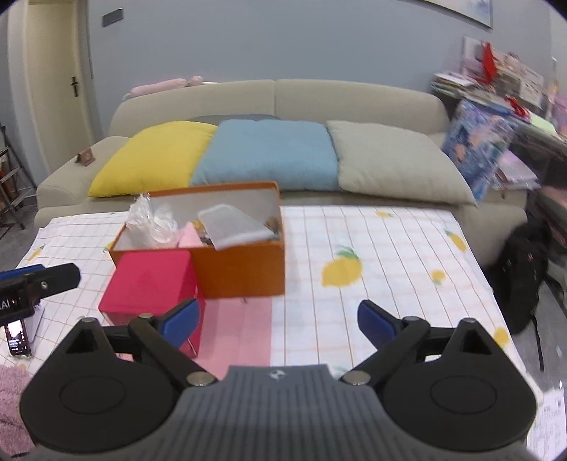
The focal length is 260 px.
Is point (320, 273) more remote from the camera than point (313, 74)?
A) Yes B) No
Answer: B
Is point (374, 69) more remote from the camera than point (83, 68)?
A) No B) Yes
Answer: A
Is point (494, 211) more remote from the camera than point (441, 414)?
A) Yes B) No
Answer: A
Compute the depth of point (292, 359) in camera coordinates.
A) 14 inches B) 10 inches C) 21 inches
Answer: A
Any idea how far point (292, 359) is from point (313, 74)?
A) 57 inches B) 40 inches C) 28 inches D) 20 inches
Answer: A
